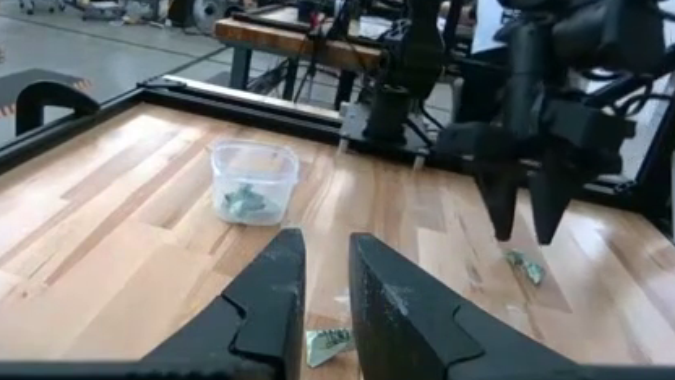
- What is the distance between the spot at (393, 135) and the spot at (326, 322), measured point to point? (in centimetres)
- Just about 41.4 cm.
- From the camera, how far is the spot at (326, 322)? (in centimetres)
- 39.2 cm from the camera.
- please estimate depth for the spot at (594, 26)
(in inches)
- Depth: 17.5 in.
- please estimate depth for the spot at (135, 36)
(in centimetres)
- Maybe 461.2 cm.
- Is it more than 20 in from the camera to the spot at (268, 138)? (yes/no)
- Yes.
